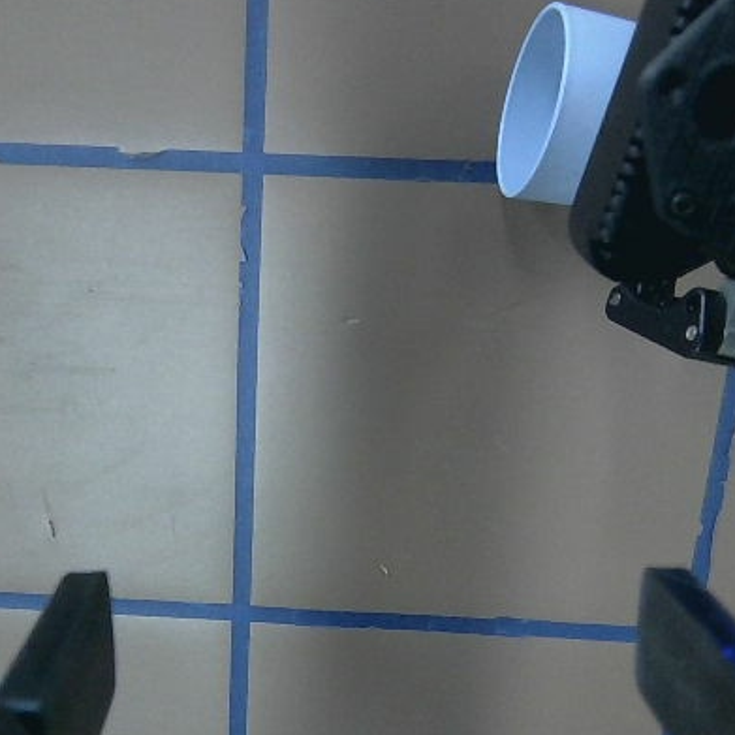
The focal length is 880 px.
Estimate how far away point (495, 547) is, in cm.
45.9
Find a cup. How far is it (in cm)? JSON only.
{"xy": [572, 53], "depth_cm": 32.4}
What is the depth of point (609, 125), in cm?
21.8
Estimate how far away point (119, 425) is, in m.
0.45
